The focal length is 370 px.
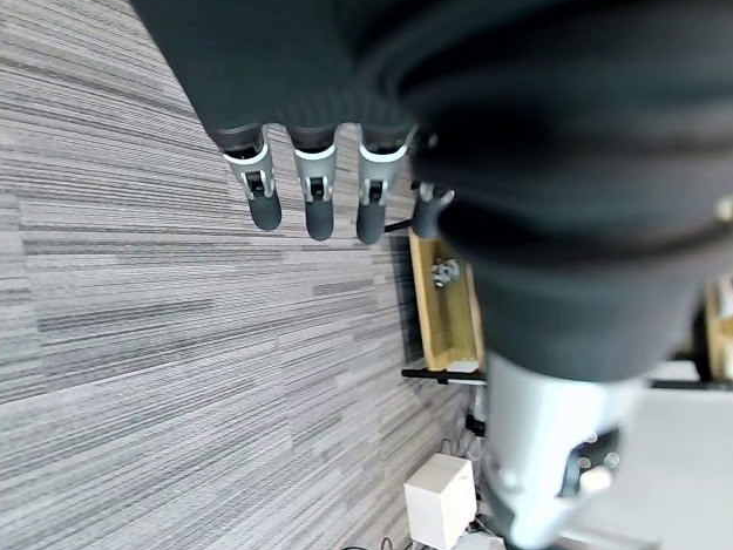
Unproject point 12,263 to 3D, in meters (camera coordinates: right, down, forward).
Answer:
(-0.489, -0.016, 0.515)

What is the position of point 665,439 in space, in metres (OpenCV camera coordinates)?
(1.292, 0.710, 1.523)

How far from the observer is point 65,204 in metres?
0.574

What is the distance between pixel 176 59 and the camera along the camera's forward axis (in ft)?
0.233

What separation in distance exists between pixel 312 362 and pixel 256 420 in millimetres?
201

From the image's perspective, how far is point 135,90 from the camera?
67.6 centimetres

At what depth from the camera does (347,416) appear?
1.026 meters

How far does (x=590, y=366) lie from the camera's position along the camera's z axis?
6.4 centimetres

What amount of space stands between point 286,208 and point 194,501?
65.8cm

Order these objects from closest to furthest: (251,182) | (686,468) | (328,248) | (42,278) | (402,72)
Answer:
(402,72) < (251,182) < (42,278) < (328,248) < (686,468)

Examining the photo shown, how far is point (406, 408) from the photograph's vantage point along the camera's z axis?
1.279 m

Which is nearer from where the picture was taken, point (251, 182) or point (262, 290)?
point (251, 182)

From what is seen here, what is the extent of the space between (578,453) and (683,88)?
0.079 meters

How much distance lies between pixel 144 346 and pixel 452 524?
1121 millimetres

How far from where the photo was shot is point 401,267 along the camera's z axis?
4.438 feet

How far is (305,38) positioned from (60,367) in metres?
0.672

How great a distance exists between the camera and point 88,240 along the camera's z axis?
591 millimetres

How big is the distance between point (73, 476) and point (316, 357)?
1.725 ft

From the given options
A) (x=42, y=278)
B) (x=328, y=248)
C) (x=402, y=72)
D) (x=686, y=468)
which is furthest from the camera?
(x=686, y=468)

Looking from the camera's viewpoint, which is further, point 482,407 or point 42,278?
point 482,407

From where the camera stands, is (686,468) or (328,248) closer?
(328,248)

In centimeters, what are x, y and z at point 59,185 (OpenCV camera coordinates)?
(-46.4, -13.4, 57.0)

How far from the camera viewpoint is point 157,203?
2.253 ft
